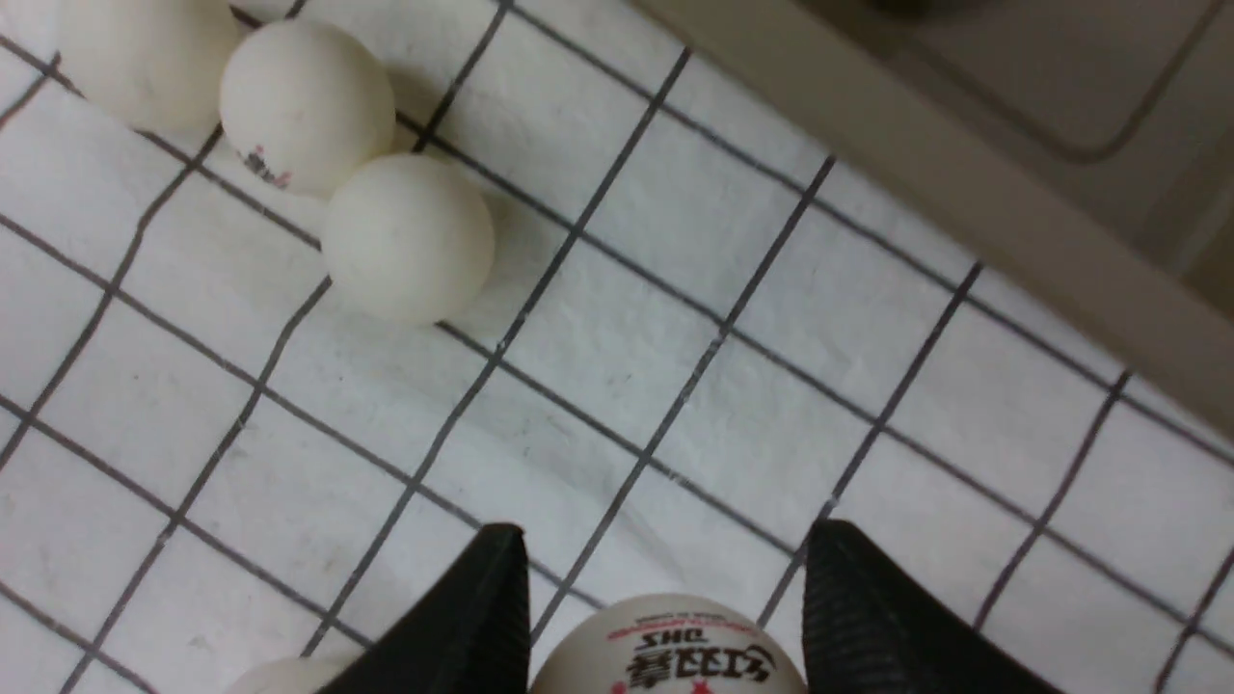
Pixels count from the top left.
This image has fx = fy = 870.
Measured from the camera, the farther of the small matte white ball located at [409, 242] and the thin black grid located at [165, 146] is the thin black grid.
